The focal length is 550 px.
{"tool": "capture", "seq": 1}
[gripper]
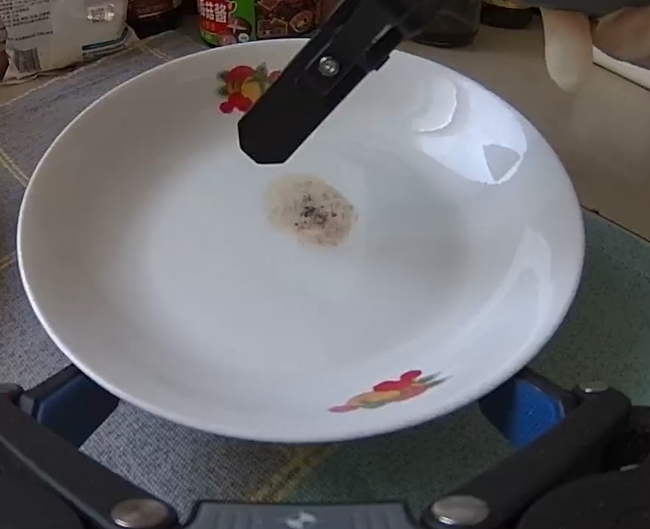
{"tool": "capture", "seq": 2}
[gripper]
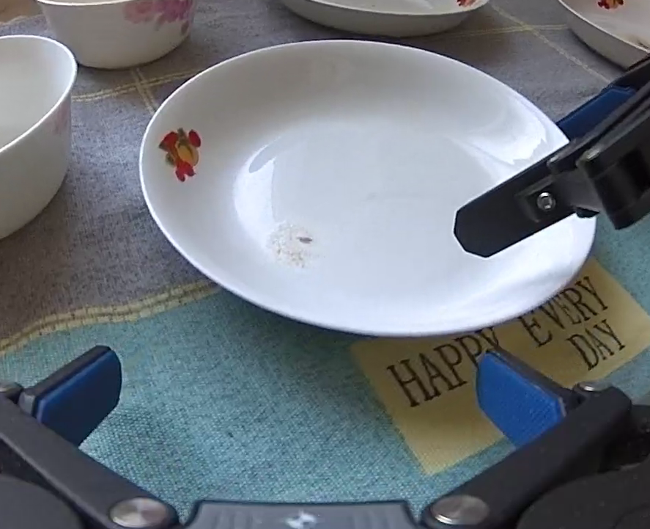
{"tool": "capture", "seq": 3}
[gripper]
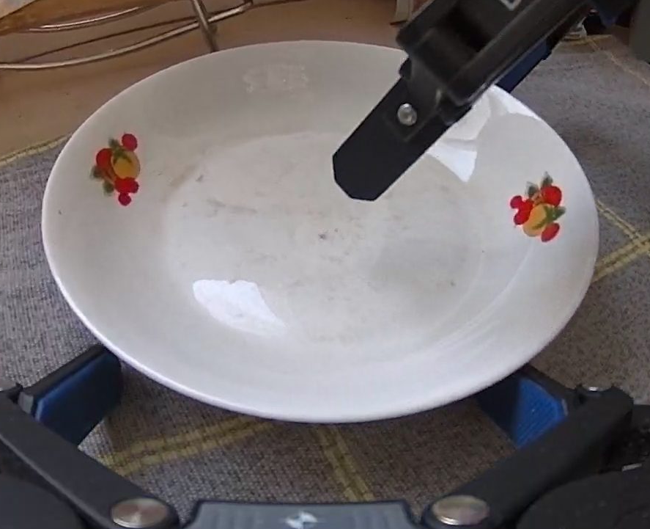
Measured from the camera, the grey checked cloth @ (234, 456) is 137 millimeters away.
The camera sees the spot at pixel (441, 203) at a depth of 202 millimeters.
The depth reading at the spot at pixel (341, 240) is 188 millimeters.
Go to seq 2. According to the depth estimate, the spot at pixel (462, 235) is 178 millimeters from the camera.
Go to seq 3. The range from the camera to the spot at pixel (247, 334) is 157 millimeters.
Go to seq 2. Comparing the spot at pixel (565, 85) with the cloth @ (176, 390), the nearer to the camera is the cloth @ (176, 390).
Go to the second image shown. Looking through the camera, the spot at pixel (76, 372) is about 116 millimeters away.
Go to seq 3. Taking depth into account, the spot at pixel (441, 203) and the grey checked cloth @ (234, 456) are 118 millimeters apart.
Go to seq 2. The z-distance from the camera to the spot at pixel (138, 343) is 181 millimeters.
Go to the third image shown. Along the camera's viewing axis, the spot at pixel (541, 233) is 168 millimeters out.
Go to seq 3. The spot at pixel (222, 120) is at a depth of 221 millimeters.
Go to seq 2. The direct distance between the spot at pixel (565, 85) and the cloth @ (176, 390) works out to 313 millimeters.
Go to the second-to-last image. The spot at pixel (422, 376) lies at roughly 179 millimeters from the camera.
